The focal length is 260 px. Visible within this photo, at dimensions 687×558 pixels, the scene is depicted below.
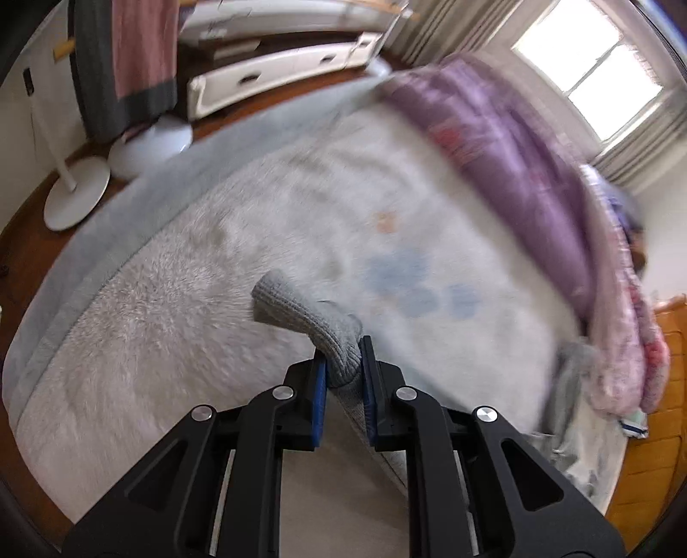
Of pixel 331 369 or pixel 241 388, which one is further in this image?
pixel 241 388

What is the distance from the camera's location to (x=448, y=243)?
1.198 ft

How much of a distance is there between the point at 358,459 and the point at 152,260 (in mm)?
278

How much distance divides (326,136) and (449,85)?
388 millimetres

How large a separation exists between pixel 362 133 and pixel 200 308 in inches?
13.67

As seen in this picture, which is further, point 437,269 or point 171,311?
point 437,269

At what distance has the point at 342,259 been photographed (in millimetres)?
284

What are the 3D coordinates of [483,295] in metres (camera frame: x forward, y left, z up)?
(0.355, -0.211, -0.027)

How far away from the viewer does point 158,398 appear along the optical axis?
0.167 meters

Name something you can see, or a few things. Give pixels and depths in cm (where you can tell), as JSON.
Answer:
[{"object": "white fluffy bed cover", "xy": [172, 309], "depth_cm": 19.7}, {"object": "ribbed sleeve cuff", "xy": [309, 318]}]

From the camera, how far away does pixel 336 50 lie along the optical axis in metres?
1.056

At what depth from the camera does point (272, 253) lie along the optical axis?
0.254 m

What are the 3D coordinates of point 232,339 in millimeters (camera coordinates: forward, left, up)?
(212, 96, -54)

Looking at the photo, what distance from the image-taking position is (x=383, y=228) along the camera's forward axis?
1.062ft

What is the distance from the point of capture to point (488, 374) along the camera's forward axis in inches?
12.03

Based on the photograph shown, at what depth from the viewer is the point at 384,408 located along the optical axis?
0.235 feet

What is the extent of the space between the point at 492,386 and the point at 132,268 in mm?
452
